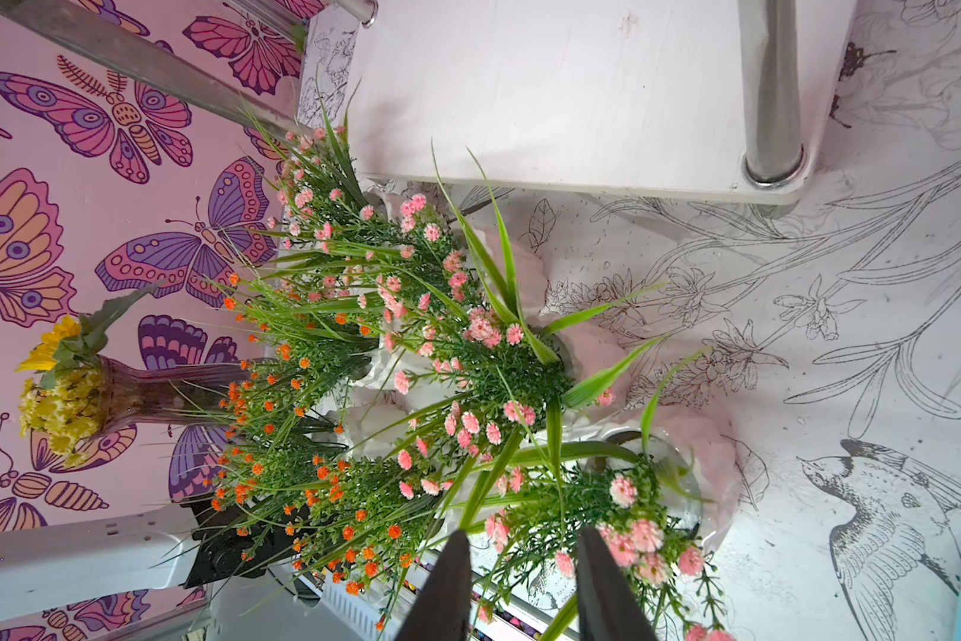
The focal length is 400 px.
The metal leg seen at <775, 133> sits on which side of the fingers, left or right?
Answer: Right.
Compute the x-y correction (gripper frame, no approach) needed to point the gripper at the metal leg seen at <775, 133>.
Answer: Right 116 mm, then up 79 mm.
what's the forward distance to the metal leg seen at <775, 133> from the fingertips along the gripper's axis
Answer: 141 mm.
